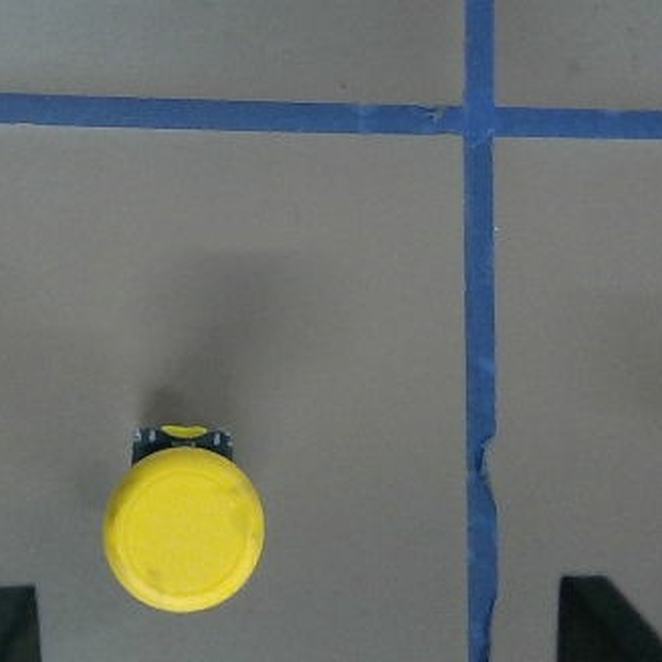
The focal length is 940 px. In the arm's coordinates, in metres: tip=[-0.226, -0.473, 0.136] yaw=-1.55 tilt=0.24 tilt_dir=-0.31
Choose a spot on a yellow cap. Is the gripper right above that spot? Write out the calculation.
Yellow cap: at (186, 517)
Spot straight below the gripper: (250, 543)
Error right in the image ≈ -0.016 m
Error up in the image ≈ 0.007 m
Image right, in the arm's axes = (cos(yaw), sin(yaw)) = (cos(-1.55), sin(-1.55)) = (0.021, -1.000)
Image up, in the arm's axes = (-sin(yaw), cos(yaw)) = (1.000, 0.021)
Move = error right × image right + error up × image up = -0.016 × (0.021, -1.000) + 0.007 × (1.000, 0.021) = (0.007, 0.016) m
Goal = tip + move = (-0.226, -0.473) + (0.007, 0.016) = (-0.219, -0.457) m
Distance to move = √(0.007² + 0.016²) = 0.017 m
Lined up (within 0.02 m)? 0.017 < 0.02, so yes
